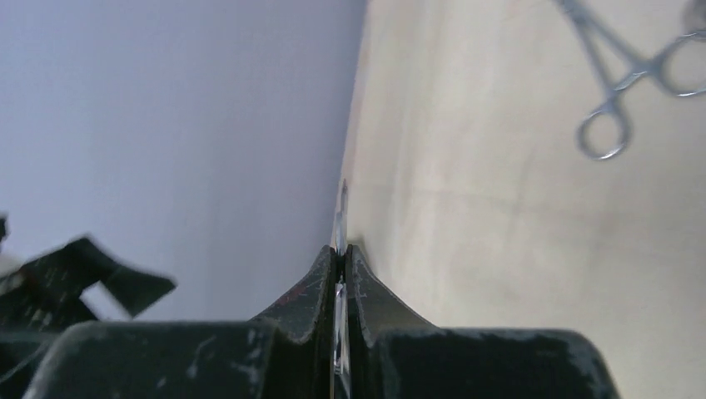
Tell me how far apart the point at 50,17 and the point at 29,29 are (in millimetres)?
36

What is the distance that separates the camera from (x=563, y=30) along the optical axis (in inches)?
9.13

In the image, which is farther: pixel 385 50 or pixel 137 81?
pixel 137 81

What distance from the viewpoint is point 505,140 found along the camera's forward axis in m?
0.275

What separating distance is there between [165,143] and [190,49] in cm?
17.5

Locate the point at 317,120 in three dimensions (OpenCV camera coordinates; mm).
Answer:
(-72, -165, 731)

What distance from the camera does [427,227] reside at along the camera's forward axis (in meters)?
0.373

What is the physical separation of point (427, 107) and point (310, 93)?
37.9 centimetres

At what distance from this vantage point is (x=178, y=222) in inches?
27.74

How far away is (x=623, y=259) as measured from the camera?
18.6 cm

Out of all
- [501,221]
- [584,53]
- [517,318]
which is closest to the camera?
[584,53]

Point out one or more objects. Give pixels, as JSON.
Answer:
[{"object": "thin silver instrument", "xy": [340, 211]}]

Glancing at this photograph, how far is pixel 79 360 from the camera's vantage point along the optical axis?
0.031m

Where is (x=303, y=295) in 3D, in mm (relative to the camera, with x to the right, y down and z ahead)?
(-13, 24, 91)

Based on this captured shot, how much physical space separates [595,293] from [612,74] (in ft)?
0.404

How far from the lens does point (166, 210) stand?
27.26 inches

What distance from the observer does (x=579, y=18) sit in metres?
0.219

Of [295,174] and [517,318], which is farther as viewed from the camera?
[295,174]
